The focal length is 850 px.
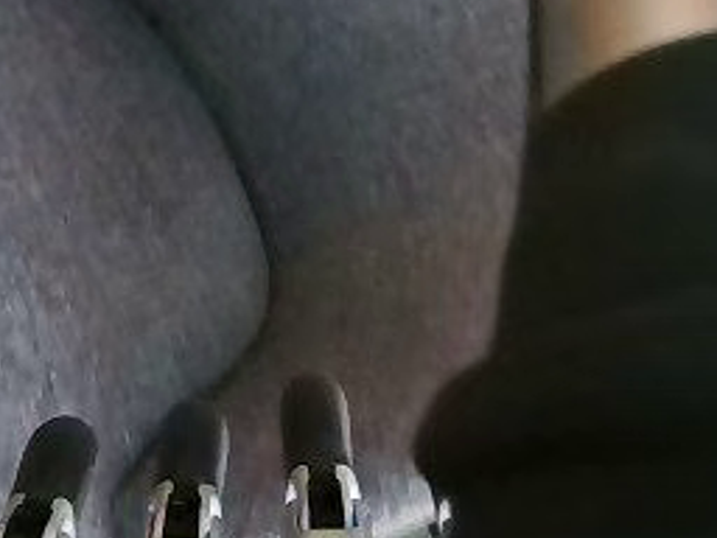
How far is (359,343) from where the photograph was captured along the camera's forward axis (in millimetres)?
633

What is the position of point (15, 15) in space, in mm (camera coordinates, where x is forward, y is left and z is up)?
(584, 250, 185)

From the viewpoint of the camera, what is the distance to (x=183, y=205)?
2.245ft

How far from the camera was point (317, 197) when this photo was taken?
802 mm

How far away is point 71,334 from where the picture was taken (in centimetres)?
49.8

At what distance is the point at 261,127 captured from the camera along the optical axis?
0.83 meters

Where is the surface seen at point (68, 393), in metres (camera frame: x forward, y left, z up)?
(0.477, 0.167, -0.072)

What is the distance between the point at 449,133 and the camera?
0.78 metres

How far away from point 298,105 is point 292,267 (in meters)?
0.16

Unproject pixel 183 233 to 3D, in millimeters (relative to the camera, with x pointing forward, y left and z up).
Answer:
(665, 140, 28)

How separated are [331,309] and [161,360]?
0.18 meters

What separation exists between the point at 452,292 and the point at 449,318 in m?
0.04

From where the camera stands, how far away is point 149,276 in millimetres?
598

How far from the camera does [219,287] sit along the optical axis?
0.69 m

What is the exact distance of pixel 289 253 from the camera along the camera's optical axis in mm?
793

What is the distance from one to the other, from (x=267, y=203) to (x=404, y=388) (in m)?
0.33
